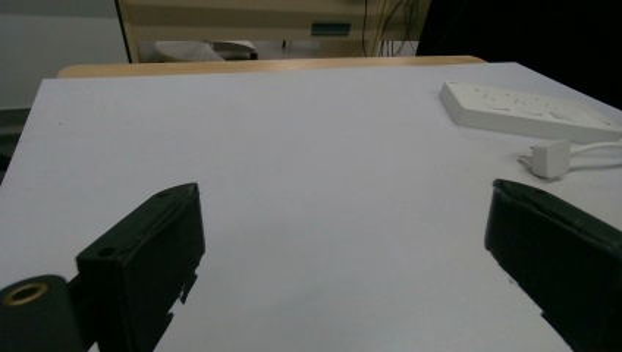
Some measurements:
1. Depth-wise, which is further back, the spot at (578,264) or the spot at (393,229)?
The spot at (393,229).
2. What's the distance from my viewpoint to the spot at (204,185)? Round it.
Somewhere near 10 in.
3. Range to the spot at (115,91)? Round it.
14 in.
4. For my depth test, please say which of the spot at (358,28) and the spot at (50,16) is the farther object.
the spot at (358,28)
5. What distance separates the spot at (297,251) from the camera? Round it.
Roughly 9 in from the viewpoint.
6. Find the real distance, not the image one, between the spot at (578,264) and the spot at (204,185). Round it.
~9 in
